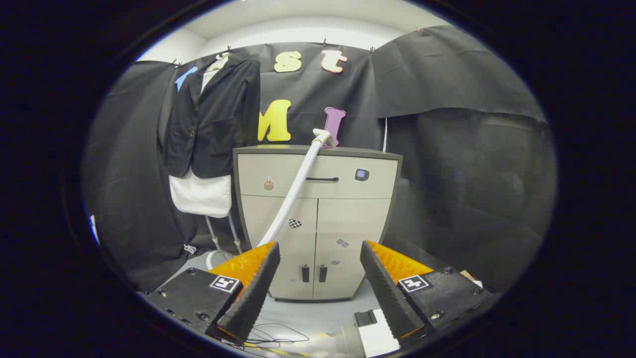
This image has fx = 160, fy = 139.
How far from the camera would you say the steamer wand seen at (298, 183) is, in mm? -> 366 mm
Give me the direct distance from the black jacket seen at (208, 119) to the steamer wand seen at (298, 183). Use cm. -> 49.1 cm
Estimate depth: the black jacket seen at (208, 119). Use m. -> 0.456 m
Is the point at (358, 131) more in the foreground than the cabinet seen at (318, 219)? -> nope
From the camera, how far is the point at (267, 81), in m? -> 0.840 m
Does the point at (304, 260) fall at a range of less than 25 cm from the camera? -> nope
